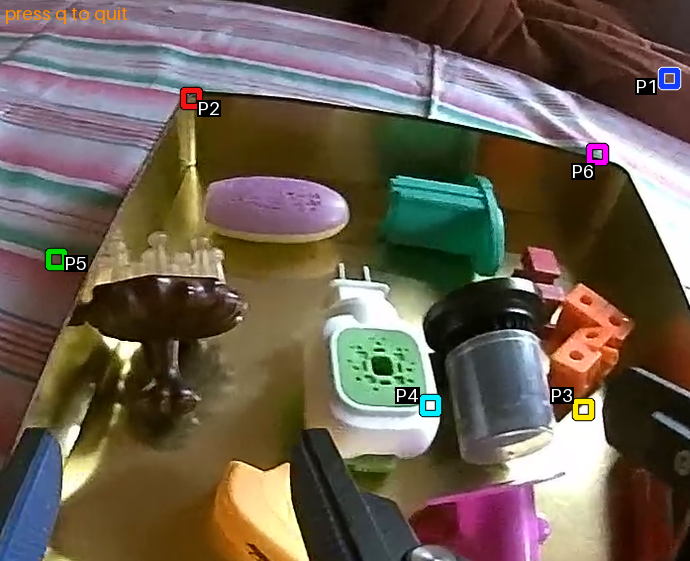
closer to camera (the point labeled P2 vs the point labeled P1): The point labeled P2
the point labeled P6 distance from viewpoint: 0.440m
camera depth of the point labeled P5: 0.290m
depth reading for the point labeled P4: 0.221m
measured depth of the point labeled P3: 0.283m
